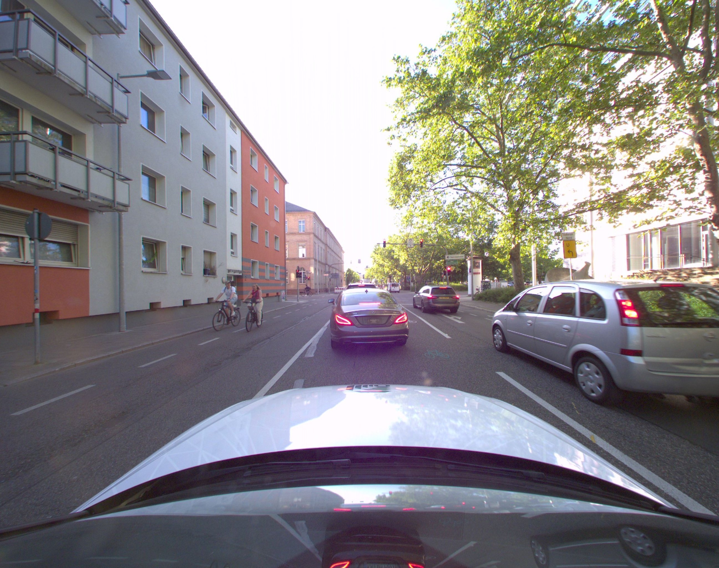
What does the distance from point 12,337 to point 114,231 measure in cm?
395

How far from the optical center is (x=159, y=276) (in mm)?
10990

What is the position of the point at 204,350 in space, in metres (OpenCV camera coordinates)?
(-4.04, 1.68, 6.77)

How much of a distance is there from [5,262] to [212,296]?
27.2 feet

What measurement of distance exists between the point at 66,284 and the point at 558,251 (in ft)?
194

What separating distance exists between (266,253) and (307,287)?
21.9 metres

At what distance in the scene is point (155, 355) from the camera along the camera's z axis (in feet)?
21.2

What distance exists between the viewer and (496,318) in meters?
6.24

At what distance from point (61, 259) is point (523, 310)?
12477 mm

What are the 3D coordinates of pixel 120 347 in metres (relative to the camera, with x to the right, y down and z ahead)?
(-6.49, 1.70, 7.15)

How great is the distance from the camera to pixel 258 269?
20974 mm

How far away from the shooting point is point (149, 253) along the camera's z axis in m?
11.3

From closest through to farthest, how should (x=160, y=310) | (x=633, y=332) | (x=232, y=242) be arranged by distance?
(x=633, y=332) → (x=160, y=310) → (x=232, y=242)

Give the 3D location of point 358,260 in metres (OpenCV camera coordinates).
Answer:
(-1.03, -3.85, 48.22)

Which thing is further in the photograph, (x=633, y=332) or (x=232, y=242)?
(x=232, y=242)

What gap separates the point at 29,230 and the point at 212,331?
531cm

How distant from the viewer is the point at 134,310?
9812 mm

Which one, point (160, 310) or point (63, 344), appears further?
point (160, 310)

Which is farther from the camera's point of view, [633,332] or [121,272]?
[121,272]

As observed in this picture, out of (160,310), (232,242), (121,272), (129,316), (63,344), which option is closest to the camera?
(63,344)

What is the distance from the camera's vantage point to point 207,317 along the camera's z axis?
13.4 metres

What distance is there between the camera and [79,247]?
823 cm

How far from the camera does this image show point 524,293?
5.37m
